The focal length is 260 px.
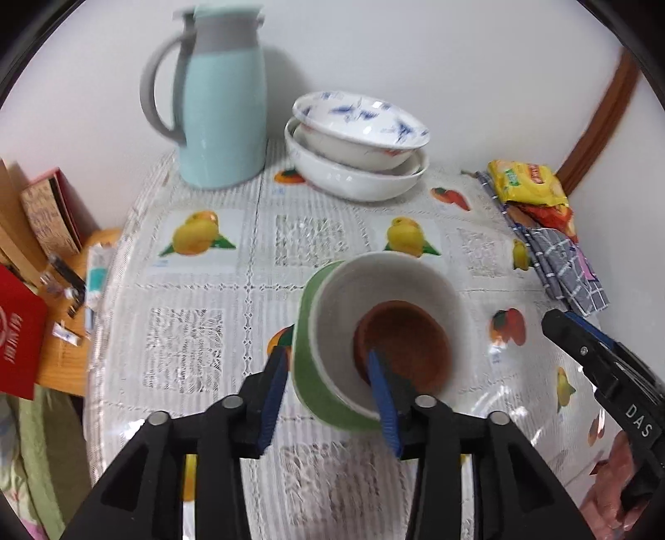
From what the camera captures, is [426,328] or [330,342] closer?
[330,342]

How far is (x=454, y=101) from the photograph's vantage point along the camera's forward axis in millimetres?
332

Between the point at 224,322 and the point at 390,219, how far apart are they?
0.23 metres

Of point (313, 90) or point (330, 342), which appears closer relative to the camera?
point (330, 342)

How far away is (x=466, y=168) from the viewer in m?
0.47

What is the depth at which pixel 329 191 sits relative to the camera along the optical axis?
29.3 centimetres

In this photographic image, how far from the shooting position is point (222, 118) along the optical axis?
214 mm

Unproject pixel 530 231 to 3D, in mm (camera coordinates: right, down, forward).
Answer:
(362, -104, 342)

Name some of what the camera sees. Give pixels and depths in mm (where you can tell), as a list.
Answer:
- green plate (309,374)
- brown saucer (405,344): 174 mm
- fruit-print tablecloth (199,315): 209 mm

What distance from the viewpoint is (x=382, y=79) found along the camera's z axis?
0.986 feet

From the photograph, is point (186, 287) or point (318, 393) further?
point (186, 287)

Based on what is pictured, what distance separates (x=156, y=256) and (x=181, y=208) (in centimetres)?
7.4

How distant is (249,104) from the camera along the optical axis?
22.2cm

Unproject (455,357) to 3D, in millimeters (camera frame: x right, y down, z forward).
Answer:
(94, 50, 168)

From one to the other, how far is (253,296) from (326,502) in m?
0.19

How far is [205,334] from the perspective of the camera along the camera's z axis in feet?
0.67

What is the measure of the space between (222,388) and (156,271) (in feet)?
0.46

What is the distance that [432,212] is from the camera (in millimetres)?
340
